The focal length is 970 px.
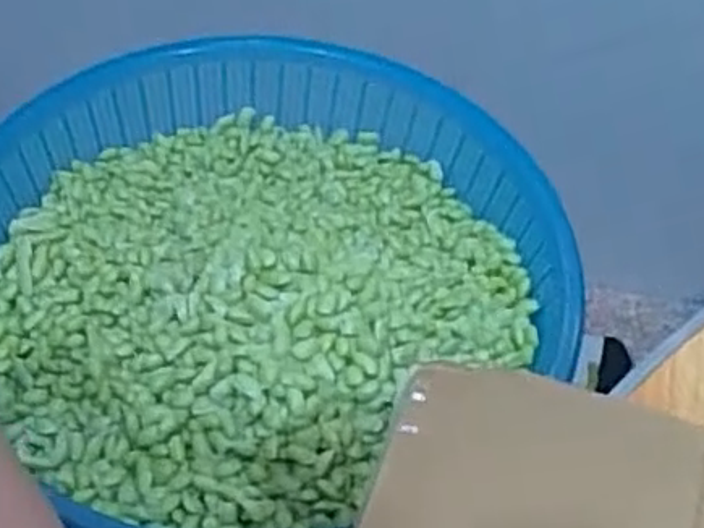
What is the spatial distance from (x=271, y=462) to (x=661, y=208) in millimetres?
859

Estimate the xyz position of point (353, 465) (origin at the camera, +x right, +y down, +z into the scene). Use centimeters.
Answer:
(0.1, 10.8, 51.8)

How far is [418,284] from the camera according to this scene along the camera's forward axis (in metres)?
0.593

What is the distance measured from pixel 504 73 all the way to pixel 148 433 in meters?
0.630

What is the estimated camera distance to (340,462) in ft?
1.700

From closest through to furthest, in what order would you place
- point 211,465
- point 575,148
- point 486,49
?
point 211,465 → point 486,49 → point 575,148

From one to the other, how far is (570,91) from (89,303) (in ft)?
2.141

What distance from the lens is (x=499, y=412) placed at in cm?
39.8

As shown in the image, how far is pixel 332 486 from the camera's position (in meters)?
0.513

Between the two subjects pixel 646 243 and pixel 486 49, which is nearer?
pixel 486 49

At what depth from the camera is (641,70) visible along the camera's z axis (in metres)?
1.062

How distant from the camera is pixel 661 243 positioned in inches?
50.43

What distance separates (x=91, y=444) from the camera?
0.545 m

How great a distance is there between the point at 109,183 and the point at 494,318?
285 millimetres

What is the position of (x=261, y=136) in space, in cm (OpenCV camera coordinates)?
(-7.0, -9.7, 73.9)

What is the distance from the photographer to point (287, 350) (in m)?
0.518

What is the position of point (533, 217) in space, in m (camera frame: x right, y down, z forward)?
(0.123, -0.031, 0.679)

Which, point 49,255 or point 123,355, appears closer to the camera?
point 123,355

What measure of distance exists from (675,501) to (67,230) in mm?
427

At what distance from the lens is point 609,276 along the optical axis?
1.317 m

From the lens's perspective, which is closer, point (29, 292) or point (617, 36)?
point (29, 292)

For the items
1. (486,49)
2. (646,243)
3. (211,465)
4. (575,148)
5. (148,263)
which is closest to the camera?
(211,465)

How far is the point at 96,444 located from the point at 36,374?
73 mm
